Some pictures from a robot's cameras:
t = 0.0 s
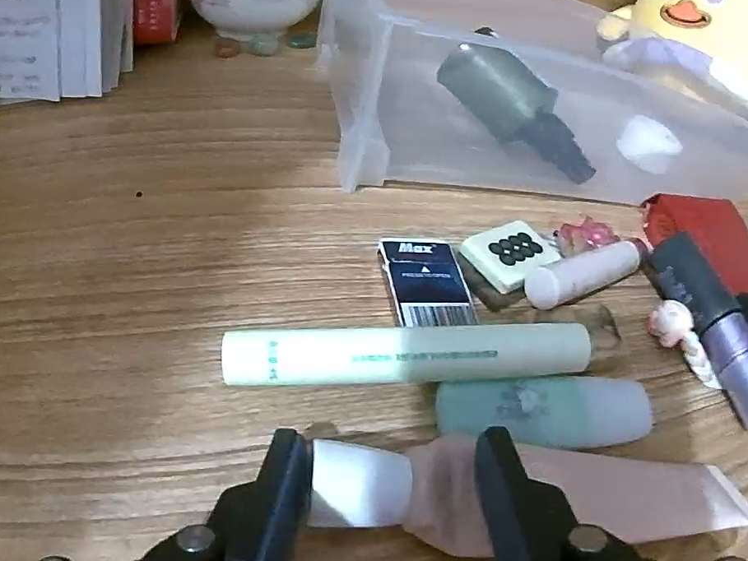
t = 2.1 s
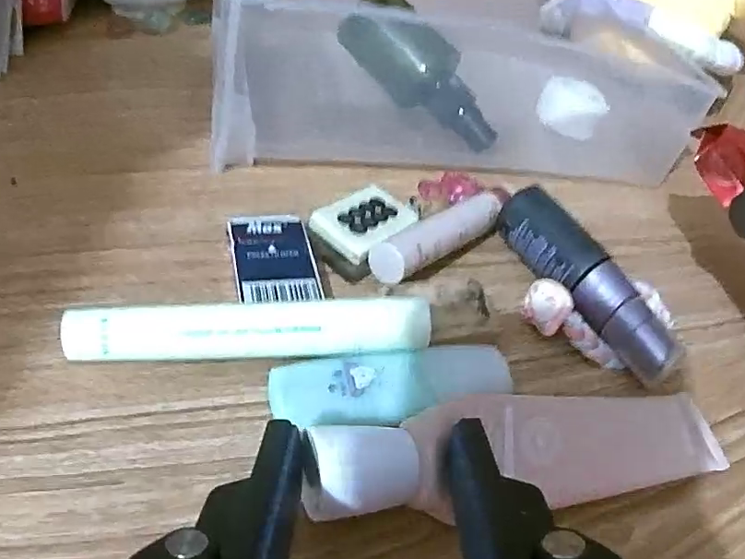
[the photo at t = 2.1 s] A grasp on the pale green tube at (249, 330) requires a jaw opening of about 1.5 cm.
